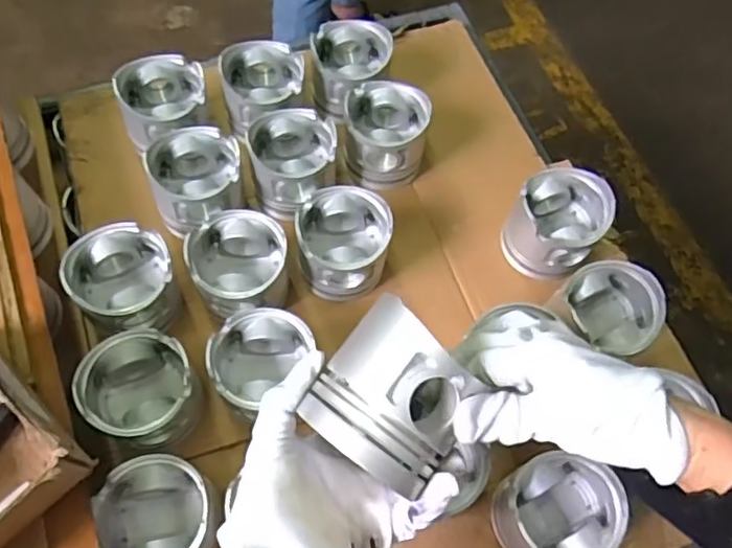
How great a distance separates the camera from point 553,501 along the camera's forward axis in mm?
575

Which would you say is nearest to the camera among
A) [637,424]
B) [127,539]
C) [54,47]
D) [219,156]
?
[637,424]

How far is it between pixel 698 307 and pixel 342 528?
53.51 inches

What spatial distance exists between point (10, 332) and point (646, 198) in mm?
1495

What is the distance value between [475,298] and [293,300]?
0.641 feet

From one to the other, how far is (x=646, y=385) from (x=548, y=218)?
0.35m

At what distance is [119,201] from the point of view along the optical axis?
72.6 cm

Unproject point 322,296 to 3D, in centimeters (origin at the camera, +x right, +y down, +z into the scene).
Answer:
(-4.5, 2.3, 66.5)

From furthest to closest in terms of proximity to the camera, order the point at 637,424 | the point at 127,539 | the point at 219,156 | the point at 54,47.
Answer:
1. the point at 54,47
2. the point at 219,156
3. the point at 127,539
4. the point at 637,424

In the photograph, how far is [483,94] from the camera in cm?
81.2

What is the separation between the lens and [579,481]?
0.57 m

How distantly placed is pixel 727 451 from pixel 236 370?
0.41 meters

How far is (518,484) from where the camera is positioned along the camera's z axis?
0.54m

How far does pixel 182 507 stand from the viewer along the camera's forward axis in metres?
0.56

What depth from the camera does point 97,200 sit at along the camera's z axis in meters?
0.72

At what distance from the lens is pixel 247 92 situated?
2.350 ft

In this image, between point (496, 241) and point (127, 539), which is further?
point (496, 241)

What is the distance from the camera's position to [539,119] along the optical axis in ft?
5.59

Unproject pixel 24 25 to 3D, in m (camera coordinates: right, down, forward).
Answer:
(-0.952, -0.692, 1.785)

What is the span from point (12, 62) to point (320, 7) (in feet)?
3.05

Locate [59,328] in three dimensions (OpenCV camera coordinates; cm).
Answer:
(-30.0, 5.4, 62.7)

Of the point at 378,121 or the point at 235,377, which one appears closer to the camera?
the point at 235,377

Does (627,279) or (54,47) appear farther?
(54,47)
